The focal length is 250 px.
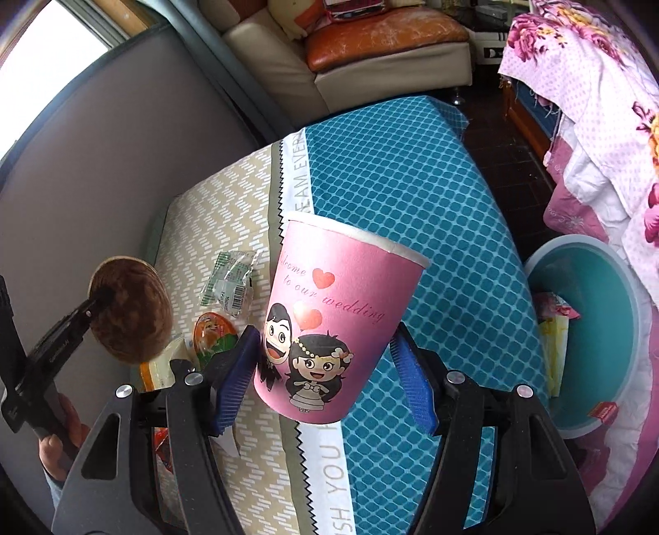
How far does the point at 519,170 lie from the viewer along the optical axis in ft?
2.16

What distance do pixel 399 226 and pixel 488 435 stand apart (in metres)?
0.21

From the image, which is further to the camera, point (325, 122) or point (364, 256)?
point (325, 122)

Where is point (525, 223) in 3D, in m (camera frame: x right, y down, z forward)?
(0.637, -0.134, 0.612)

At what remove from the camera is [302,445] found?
0.621ft

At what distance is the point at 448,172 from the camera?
231mm

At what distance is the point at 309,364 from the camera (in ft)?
0.30

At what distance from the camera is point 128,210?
1.486ft

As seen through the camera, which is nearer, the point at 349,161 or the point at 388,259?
the point at 388,259

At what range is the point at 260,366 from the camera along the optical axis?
0.11 meters

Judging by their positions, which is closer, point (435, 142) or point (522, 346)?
point (522, 346)

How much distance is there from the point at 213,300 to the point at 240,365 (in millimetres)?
209

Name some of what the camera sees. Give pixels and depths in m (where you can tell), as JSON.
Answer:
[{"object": "teal round bin", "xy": [593, 350]}, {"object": "pink paper cup", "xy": [342, 321], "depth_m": 0.088}, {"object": "clear crumpled wrapper", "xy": [231, 282]}, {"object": "cloth-covered table", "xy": [412, 173], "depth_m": 0.250}, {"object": "orange sealed jelly cup", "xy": [214, 333], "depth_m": 0.241}]

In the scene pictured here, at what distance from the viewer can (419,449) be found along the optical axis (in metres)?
0.15

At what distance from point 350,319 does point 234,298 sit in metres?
0.20

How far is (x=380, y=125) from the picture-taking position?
29.7 centimetres

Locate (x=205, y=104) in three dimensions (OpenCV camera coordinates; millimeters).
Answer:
(-452, -606, 735)

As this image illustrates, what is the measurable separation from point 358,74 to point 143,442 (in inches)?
40.78
